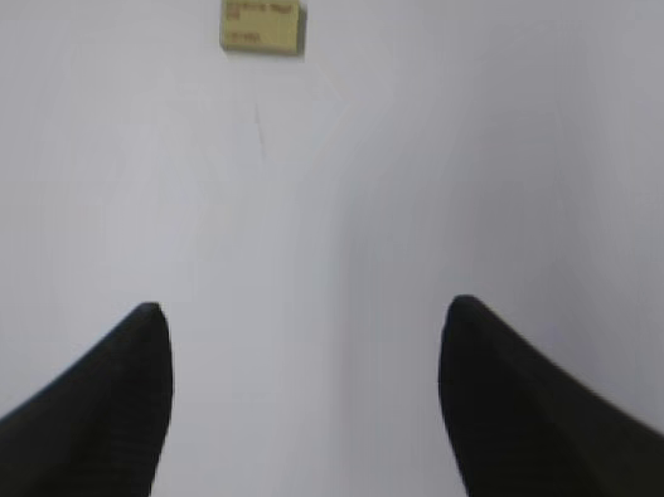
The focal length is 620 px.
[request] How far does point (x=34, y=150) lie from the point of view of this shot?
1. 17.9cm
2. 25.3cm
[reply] 2. 25.3cm
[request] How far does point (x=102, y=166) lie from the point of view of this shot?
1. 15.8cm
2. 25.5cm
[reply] 2. 25.5cm
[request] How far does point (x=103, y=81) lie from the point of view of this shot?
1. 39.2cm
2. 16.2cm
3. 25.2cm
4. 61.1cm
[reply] 3. 25.2cm
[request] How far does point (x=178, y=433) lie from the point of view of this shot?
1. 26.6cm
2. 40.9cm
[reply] 1. 26.6cm
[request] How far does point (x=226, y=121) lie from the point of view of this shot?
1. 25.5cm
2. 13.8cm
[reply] 1. 25.5cm
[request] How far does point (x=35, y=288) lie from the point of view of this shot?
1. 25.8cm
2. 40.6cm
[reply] 1. 25.8cm
